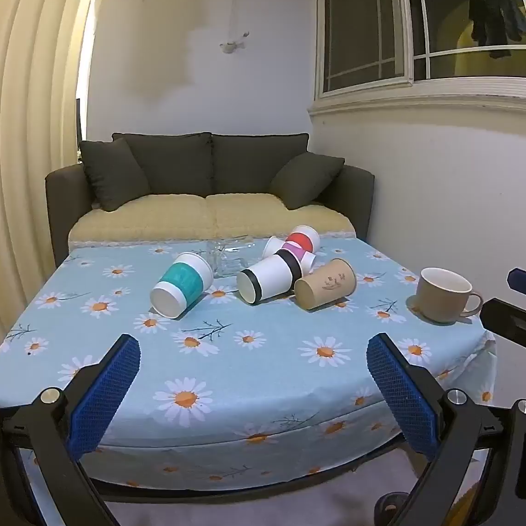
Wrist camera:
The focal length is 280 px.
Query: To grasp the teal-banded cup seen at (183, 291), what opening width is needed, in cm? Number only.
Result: 6.4
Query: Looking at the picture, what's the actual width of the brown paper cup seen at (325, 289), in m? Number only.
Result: 0.060
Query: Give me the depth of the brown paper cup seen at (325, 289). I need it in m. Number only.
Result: 0.427
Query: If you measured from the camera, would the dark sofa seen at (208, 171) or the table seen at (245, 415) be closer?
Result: table
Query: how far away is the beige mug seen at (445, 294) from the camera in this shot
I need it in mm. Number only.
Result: 371
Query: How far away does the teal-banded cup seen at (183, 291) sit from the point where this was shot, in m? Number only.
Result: 0.391
